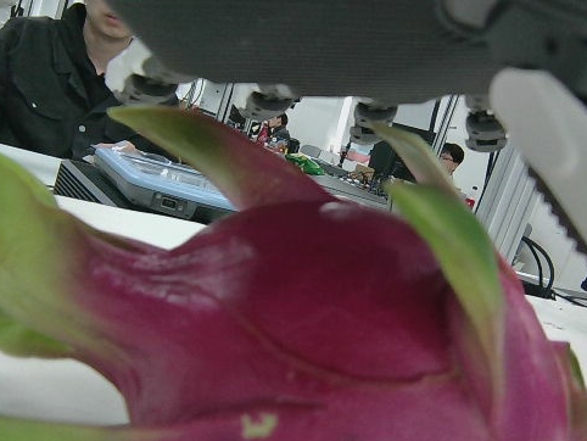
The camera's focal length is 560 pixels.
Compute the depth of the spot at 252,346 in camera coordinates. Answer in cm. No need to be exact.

It's about 11 centimeters away.

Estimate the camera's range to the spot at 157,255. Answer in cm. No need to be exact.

The camera is 13 centimeters from the spot at 157,255.

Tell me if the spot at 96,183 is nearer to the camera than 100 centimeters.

Yes

